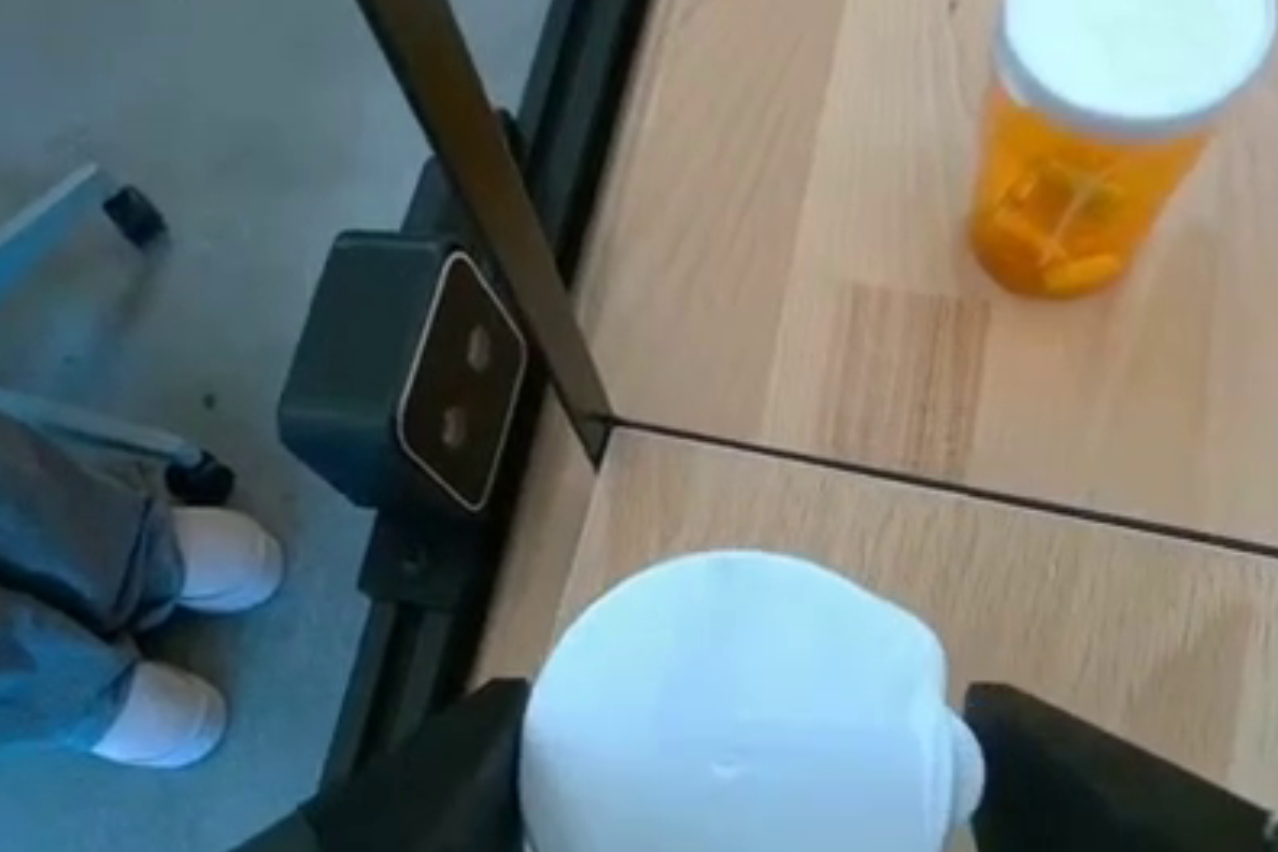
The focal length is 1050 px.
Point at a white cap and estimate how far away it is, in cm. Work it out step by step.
Position in the image: (1127, 59)
Edge pixels: (998, 61), (1263, 61)
Apparent span = 1263 - 998 = 265 px
Actual span ≈ 4.3 cm
Depth = focal length × actual span / apparent span = 1050 × 4.3 / 265 = 17.0 cm
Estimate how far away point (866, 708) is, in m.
0.089
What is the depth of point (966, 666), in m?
0.171
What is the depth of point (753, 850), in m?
0.087
